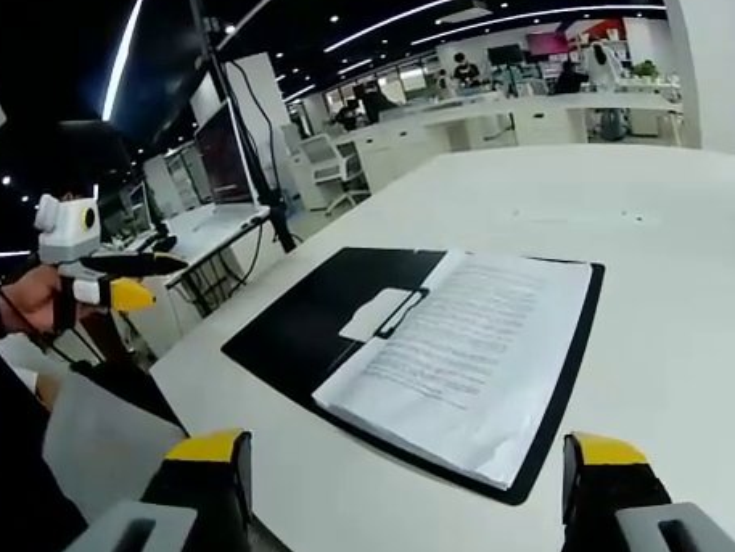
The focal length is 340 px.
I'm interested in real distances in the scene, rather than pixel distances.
pixel <280, 94> → pixel <383, 444> length	17.2 feet
pixel <497, 300> distance from lens	1.2 feet
camera-to-pixel <383, 444> distance	0.9 feet
pixel <280, 94> camera distance	14.6 feet
